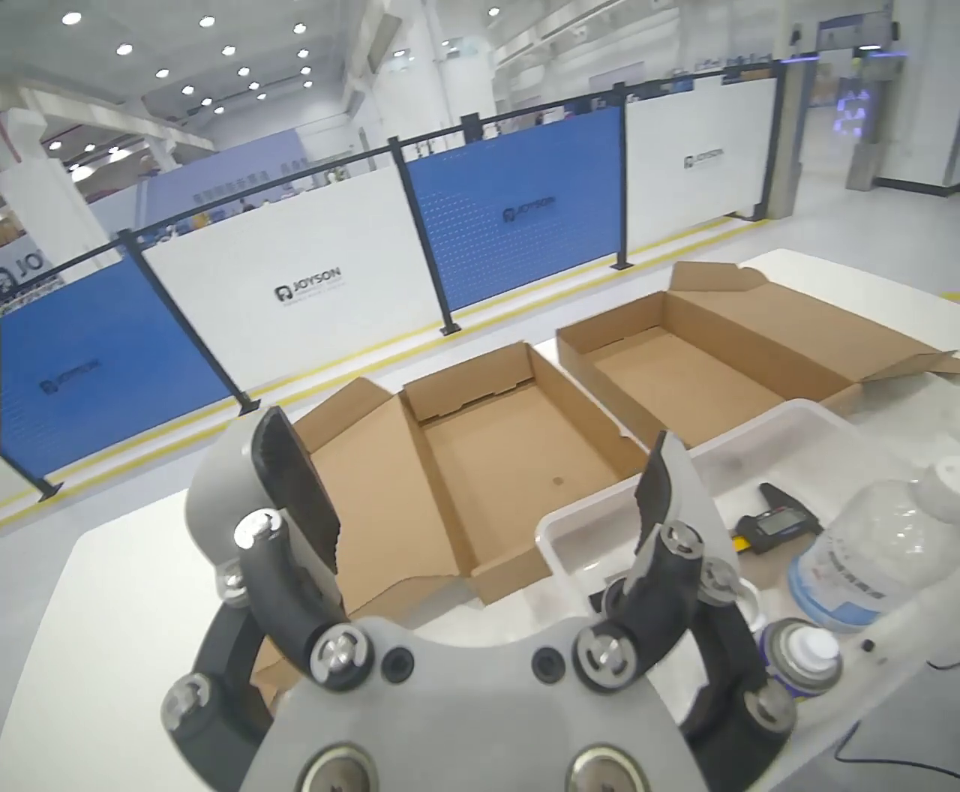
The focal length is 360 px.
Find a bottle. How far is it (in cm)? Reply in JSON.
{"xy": [801, 655], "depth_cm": 18.7}
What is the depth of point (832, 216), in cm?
271.5
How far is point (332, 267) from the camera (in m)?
2.187
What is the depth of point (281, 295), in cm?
217.3
